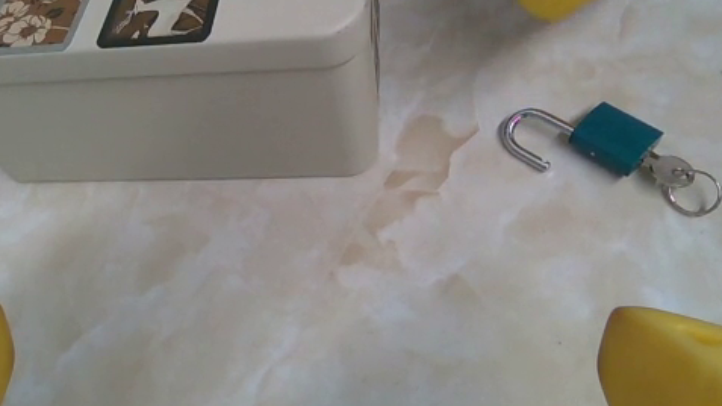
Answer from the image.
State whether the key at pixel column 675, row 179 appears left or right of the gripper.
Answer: Right.
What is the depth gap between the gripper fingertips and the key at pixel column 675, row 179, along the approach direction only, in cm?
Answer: 11.3 centimeters.
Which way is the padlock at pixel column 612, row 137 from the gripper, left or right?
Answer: Right.
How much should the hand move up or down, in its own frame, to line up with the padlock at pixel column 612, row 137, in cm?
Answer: 3.0 centimeters down.
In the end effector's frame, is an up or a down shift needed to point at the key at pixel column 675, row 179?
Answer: Down.
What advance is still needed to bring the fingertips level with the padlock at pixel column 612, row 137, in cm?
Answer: 12.5 centimeters.
